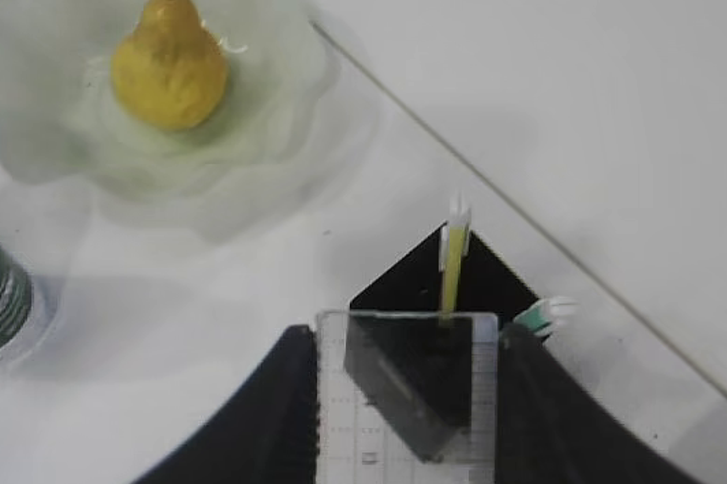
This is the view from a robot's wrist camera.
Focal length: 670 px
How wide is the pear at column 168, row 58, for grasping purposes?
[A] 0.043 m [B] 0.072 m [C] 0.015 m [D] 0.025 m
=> B
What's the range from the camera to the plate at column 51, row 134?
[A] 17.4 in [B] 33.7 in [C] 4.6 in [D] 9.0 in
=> A
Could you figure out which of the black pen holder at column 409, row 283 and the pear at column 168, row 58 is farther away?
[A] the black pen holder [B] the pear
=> B
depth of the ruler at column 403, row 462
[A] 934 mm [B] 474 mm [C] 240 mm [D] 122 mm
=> D
